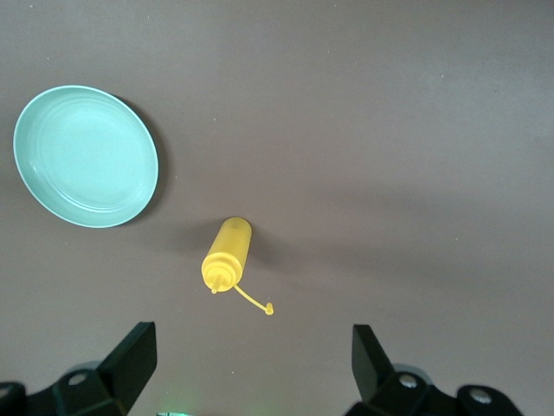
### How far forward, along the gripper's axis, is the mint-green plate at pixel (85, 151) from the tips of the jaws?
About 33.1 centimetres

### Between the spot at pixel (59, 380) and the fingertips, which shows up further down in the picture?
The spot at pixel (59, 380)

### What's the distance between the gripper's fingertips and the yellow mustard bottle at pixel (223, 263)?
About 21.9 centimetres

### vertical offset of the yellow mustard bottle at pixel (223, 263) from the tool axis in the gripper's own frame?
Down 2.6 centimetres

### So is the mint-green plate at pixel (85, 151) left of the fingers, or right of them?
Left

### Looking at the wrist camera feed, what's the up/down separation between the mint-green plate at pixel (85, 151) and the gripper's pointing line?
Up 10.6 centimetres

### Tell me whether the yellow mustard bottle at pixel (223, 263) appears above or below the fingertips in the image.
Above

